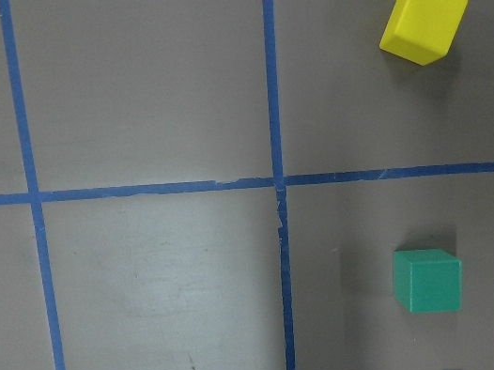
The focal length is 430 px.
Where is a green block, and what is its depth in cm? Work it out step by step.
Location: (426, 280)
Opposite edges: (393, 281), (461, 281)
Apparent span = 461 - 393 = 68 px
Real span ~ 6.5 cm
Distance from the camera = focal length * real span / apparent span = 430 * 6.5 / 68 = 41.1 cm
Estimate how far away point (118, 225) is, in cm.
43.1
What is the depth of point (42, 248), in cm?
43.1
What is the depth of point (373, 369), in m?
0.469
